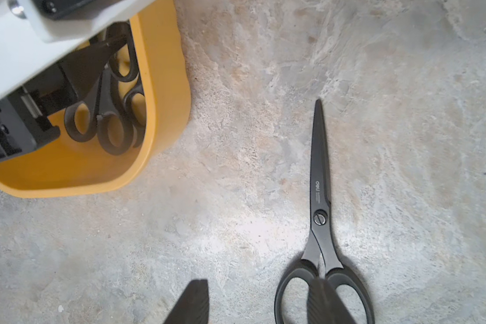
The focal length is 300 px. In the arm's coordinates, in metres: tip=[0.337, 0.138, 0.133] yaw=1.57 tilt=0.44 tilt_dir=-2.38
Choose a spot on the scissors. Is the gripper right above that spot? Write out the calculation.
Scissors: pixel (341, 275)
Spot straight below the gripper: (311, 175)
Offset right in the image: about 0.024 m
Offset up in the image: about -0.064 m
Image right, in the arm's axes = (cos(yaw), sin(yaw)) = (cos(1.57), sin(1.57)) = (0.001, 1.000)
Image up, in the arm's axes = (-sin(yaw), cos(yaw)) = (-1.000, 0.001)
Move = offset right * image right + offset up * image up = 0.024 * (0.001, 1.000) + (-0.064) * (-1.000, 0.001) = (0.064, 0.024) m
Goal = tip + move = (0.337, 0.138) + (0.064, 0.024) = (0.401, 0.162) m
Distance to move = sqrt(0.064^2 + 0.024^2) = 0.068 m
Lined up (within 0.02 m)? 0.068 >= 0.02, so no
